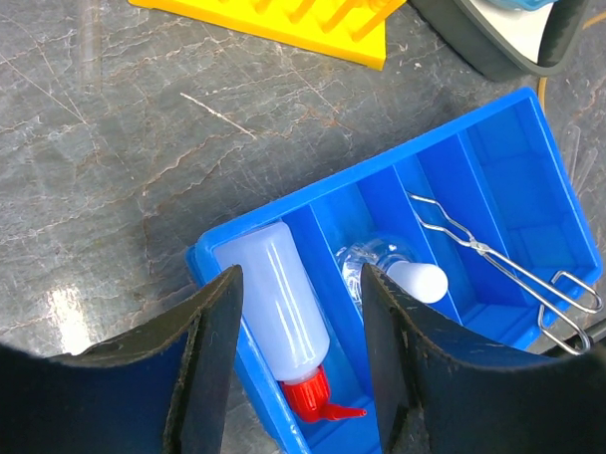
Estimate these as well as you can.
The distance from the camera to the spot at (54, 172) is 11 in.
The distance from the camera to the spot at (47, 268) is 10 in.
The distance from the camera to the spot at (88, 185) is 11 in.
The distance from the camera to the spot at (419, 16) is 17 in.
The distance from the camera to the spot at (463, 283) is 16 in.
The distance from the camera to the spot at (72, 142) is 11 in.
